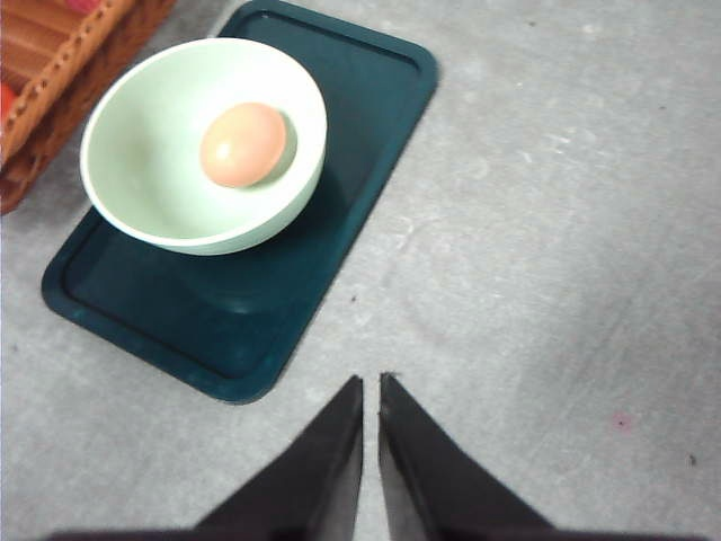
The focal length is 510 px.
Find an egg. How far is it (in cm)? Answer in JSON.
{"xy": [243, 141], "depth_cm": 30.1}
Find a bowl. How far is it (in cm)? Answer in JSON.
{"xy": [147, 183], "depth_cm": 31.4}
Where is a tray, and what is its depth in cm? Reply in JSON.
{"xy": [219, 321], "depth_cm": 30.1}
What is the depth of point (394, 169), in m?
0.333
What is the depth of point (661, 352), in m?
0.280
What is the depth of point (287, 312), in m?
0.300
